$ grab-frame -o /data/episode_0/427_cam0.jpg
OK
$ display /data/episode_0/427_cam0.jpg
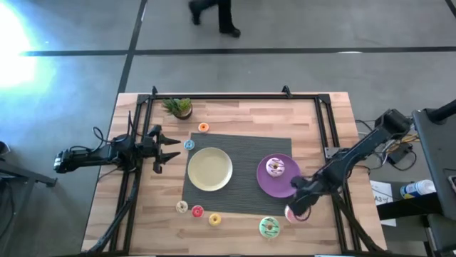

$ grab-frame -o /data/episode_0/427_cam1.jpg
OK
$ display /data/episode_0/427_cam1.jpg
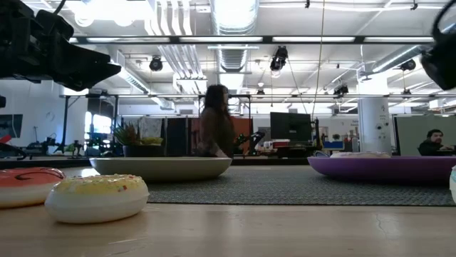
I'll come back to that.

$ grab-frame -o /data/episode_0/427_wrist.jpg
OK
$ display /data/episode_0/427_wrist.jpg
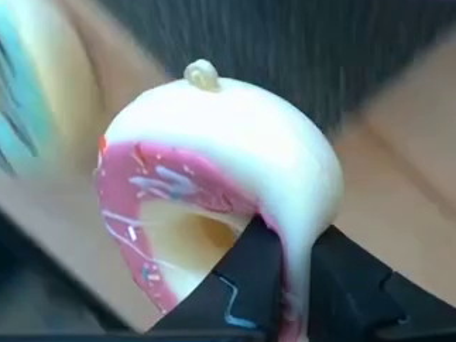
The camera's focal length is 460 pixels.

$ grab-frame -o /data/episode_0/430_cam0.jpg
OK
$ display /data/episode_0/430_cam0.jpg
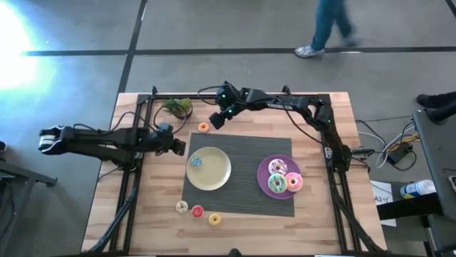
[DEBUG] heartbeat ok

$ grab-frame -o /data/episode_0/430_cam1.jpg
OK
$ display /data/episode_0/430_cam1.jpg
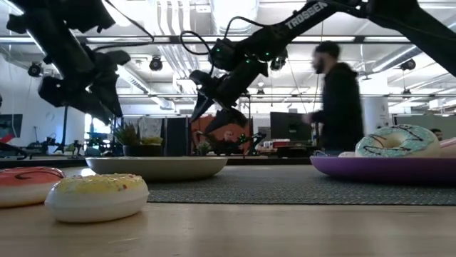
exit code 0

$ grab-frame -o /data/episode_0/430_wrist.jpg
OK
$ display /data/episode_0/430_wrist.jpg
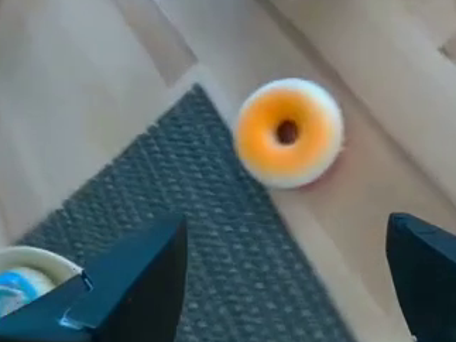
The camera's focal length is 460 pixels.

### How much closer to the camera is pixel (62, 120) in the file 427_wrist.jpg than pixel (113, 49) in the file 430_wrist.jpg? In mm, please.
74

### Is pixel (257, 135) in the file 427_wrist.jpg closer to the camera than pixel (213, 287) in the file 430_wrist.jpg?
Yes.

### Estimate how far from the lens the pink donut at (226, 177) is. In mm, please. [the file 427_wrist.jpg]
94

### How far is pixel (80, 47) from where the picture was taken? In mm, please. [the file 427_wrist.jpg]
199

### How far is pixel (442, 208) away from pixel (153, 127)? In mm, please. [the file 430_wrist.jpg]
155

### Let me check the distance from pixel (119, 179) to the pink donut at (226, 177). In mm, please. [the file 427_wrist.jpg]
34

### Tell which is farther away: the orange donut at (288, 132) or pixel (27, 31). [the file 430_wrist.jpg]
pixel (27, 31)

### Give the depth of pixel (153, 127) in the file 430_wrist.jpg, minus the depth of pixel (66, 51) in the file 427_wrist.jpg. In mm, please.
62

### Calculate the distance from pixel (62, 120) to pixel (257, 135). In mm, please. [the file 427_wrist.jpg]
143

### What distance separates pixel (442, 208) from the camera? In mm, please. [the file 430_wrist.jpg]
182

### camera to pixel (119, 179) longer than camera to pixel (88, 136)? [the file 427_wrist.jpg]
No.

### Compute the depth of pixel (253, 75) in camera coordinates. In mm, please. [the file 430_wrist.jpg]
235

